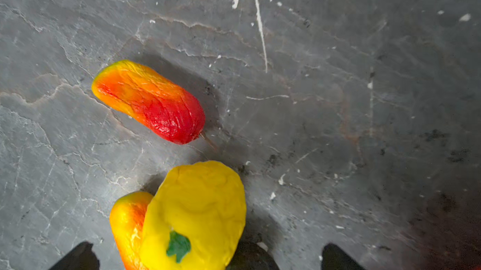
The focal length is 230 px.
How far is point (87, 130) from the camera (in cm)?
19.5
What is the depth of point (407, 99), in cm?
16.9
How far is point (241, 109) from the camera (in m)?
0.182
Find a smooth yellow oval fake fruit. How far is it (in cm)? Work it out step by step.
Pixel: (197, 208)
Edges: (148, 205), (238, 241)
Size in the image = √((238 − 148)² + (241 − 205)²) = 97 px
Actual size ≈ 6.1 cm
Depth = focal length × actual size ÷ size in the image = 230 × 6.1 ÷ 97 = 14.5 cm
